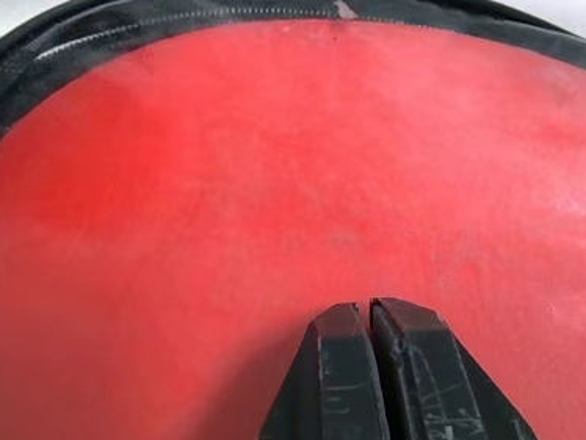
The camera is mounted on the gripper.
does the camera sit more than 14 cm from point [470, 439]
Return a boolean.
False
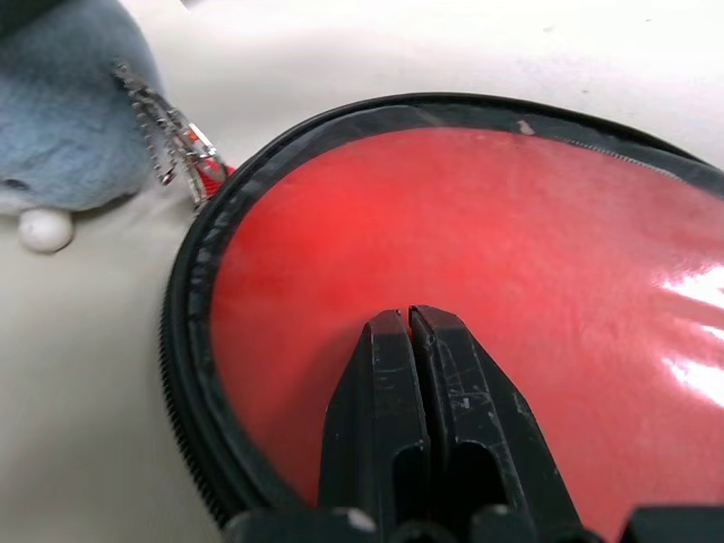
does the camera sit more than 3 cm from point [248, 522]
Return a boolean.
True
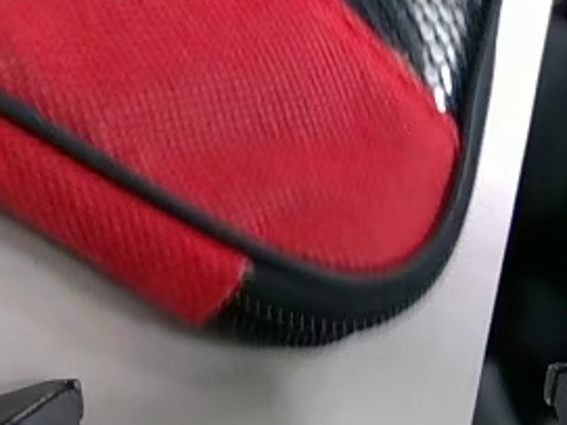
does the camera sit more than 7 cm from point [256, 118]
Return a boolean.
True
